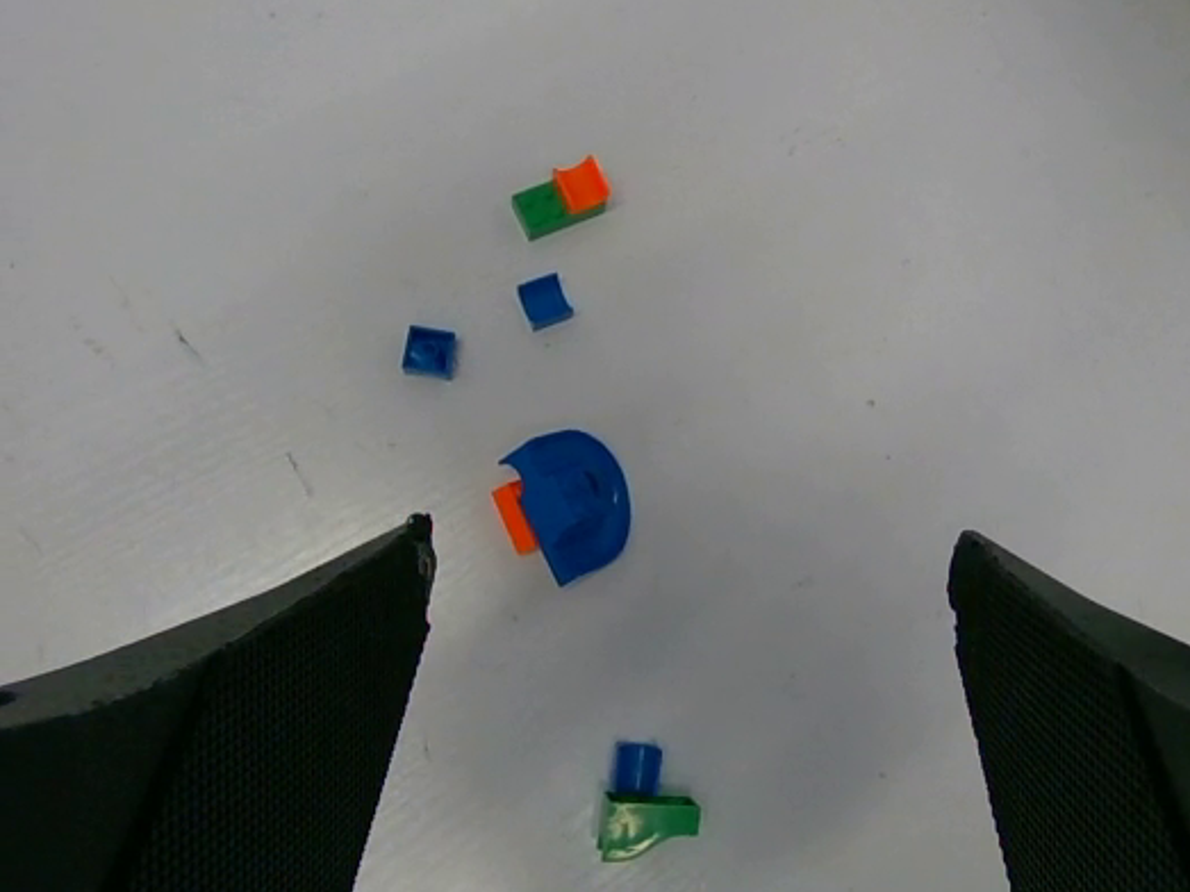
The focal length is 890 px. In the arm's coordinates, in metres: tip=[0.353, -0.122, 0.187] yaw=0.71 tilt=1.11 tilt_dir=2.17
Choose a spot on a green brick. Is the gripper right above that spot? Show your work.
Green brick: pixel (540, 210)
Where the gripper would land: (596, 591)
Offset right in the image: about -0.028 m
Offset up in the image: about 0.138 m
Image right, in the arm's axes = (cos(yaw), sin(yaw)) = (cos(0.71), sin(0.71)) = (0.758, 0.652)
Image up, in the arm's axes = (-sin(yaw), cos(yaw)) = (-0.652, 0.758)
Move = offset right * image right + offset up * image up = -0.028 * (0.758, 0.652) + 0.138 * (-0.652, 0.758) = (-0.111, 0.086) m
Target = tip + move = (0.353, -0.122) + (-0.111, 0.086) = (0.242, -0.036) m
Length of the move = sqrt((-0.111)^2 + 0.086^2) = 0.140 m
Lined up (within 0.02 m)? 0.140 >= 0.02, so no
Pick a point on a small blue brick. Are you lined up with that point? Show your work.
Small blue brick: pixel (431, 353)
Where the gripper would land: (596, 591)
Offset right in the image: about -0.063 m
Offset up in the image: about 0.080 m
Image right, in the arm's axes = (cos(yaw), sin(yaw)) = (cos(0.71), sin(0.71)) = (0.758, 0.652)
Image up, in the arm's axes = (-sin(yaw), cos(yaw)) = (-0.652, 0.758)
Move = offset right * image right + offset up * image up = -0.063 * (0.758, 0.652) + 0.080 * (-0.652, 0.758) = (-0.100, 0.020) m
Target = tip + move = (0.353, -0.122) + (-0.100, 0.020) = (0.253, -0.102) m
Length of the move = sqrt((-0.100)^2 + 0.020^2) = 0.102 m
Lined up (within 0.02 m)? 0.102 >= 0.02, so no
